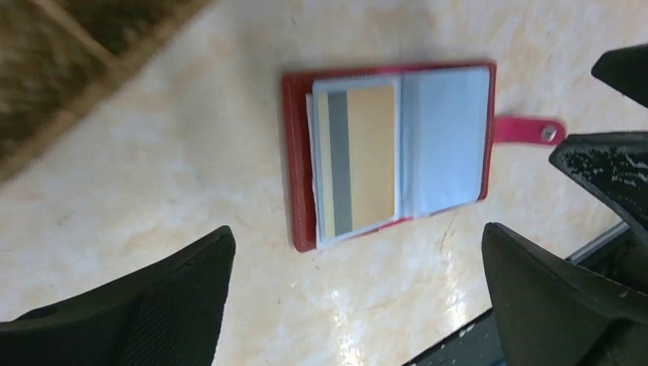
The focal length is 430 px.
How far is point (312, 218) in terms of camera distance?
0.254m

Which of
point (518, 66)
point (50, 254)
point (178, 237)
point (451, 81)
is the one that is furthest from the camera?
point (518, 66)

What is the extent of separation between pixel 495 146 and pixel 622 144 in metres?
0.203

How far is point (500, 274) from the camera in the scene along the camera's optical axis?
12.7 cm

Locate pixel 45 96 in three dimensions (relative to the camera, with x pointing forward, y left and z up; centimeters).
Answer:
(18.6, 11.5, 3.6)

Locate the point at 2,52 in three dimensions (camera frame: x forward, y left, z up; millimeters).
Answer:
(176, 125, 51)

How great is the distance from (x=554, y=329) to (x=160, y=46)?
14.3cm

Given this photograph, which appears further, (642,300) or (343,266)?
(343,266)

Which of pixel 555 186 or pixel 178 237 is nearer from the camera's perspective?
pixel 178 237

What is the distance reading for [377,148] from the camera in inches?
10.32

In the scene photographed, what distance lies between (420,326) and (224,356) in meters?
0.155

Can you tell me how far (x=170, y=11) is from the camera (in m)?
0.197

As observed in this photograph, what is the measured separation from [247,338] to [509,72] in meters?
0.258

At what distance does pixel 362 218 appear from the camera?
26.8 centimetres

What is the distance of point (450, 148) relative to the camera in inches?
11.31

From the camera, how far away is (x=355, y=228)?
267mm

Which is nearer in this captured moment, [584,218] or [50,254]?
[50,254]

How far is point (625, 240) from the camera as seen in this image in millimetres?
434

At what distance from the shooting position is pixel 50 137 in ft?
0.482

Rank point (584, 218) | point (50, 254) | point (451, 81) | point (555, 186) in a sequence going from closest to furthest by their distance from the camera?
1. point (50, 254)
2. point (451, 81)
3. point (555, 186)
4. point (584, 218)

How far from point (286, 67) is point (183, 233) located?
0.102 m

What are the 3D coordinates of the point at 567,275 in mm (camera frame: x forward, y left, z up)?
(96, -57, -22)

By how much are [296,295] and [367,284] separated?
5.3 cm
